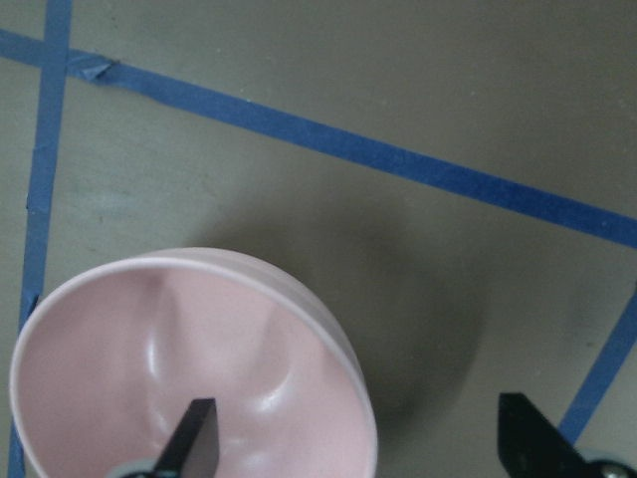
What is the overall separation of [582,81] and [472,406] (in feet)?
0.43

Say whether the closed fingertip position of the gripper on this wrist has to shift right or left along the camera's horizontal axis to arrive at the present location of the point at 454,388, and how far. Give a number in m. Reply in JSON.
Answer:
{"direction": "right", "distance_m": 0.043}

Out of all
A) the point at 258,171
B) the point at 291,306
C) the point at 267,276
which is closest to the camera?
the point at 291,306

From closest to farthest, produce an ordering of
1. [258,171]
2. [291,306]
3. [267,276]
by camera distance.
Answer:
1. [291,306]
2. [267,276]
3. [258,171]

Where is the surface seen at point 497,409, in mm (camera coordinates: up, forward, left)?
(-70, 191, -73)

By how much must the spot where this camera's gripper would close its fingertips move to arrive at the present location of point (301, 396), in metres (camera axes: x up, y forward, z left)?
(-0.005, 0.026, 0.020)

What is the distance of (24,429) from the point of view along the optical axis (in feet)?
0.51

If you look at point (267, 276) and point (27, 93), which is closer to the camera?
point (267, 276)

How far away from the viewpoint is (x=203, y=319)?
193 mm

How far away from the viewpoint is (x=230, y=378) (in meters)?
0.20

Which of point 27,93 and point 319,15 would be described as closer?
point 319,15

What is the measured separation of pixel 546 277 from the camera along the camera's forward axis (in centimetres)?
17.1

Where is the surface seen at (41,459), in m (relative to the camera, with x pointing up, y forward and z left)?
(-0.076, 0.158, 0.096)

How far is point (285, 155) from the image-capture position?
170 mm

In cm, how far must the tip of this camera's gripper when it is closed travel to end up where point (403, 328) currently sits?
4.0

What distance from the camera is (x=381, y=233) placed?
0.571ft

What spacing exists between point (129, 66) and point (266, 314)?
106 mm

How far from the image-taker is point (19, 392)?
0.15m

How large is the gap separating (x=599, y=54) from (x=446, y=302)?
0.10m

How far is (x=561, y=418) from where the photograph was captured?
18.8 cm

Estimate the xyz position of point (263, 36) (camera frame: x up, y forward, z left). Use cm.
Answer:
(7.0, 15.9, 1.9)

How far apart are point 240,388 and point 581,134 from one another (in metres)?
0.16

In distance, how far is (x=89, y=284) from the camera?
14.7cm

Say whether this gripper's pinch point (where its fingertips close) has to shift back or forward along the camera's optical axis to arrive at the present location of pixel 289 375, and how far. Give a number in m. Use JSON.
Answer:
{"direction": "forward", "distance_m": 0.029}

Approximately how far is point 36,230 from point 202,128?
0.286 feet

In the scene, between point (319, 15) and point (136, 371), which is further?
point (136, 371)

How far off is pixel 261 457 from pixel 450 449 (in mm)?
81
